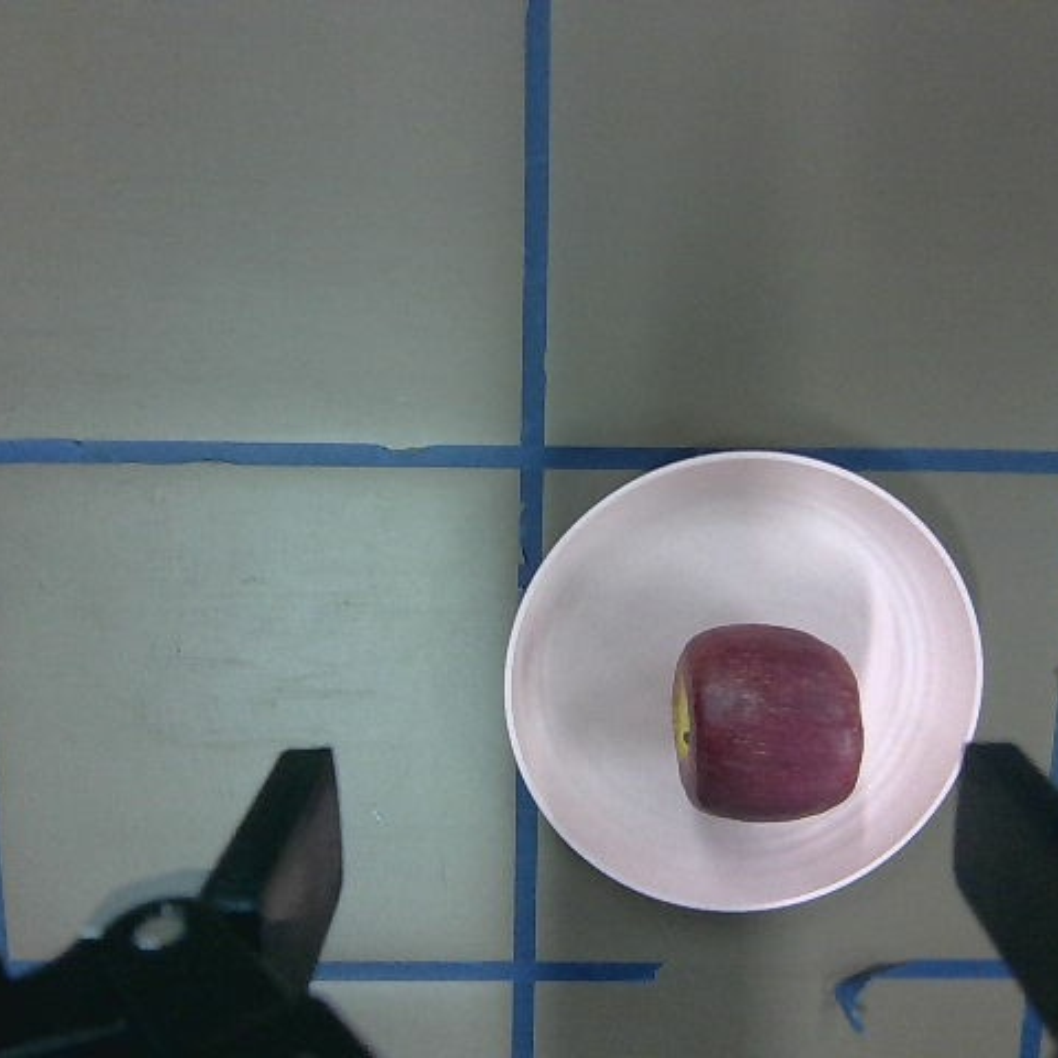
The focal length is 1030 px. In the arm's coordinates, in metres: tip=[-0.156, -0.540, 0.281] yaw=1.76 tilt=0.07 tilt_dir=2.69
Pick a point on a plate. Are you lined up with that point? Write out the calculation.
Plate: at (732, 538)
Spot straight below the gripper: (587, 527)
Offset right in the picture ≈ 0.063 m
Offset up in the picture ≈ -0.010 m
Picture right, in the arm's axes = (cos(yaw), sin(yaw)) = (cos(1.76), sin(1.76)) = (-0.188, 0.982)
Picture up, in the arm's axes = (-sin(yaw), cos(yaw)) = (-0.982, -0.188)
Move = offset right × picture right + offset up × picture up = 0.063 × (-0.188, 0.982) + (-0.010) × (-0.982, -0.188) = (-0.002, 0.064) m
New position = tip + move = (-0.156, -0.540) + (-0.002, 0.064) = (-0.158, -0.476) m
Length of the move = √((-0.002)² + 0.064²) = 0.064 m
Lined up (within 0.02 m)? 0.064 ≥ 0.02, so no
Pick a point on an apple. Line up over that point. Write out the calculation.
Apple: at (765, 706)
Spot straight below the gripper: (587, 527)
Offset right in the picture ≈ 0.062 m
Offset up in the picture ≈ -0.060 m
Picture right, in the arm's axes = (cos(yaw), sin(yaw)) = (cos(1.76), sin(1.76)) = (-0.188, 0.982)
Picture up, in the arm's axes = (-sin(yaw), cos(yaw)) = (-0.982, -0.188)
Move = offset right × picture right + offset up × picture up = 0.062 × (-0.188, 0.982) + (-0.060) × (-0.982, -0.188) = (0.047, 0.072) m
New position = tip + move = (-0.156, -0.540) + (0.047, 0.072) = (-0.109, -0.468) m
Length of the move = √(0.047² + 0.072²) = 0.086 m
Already lined up (within 0.02 m)? 0.086 ≥ 0.02, so no
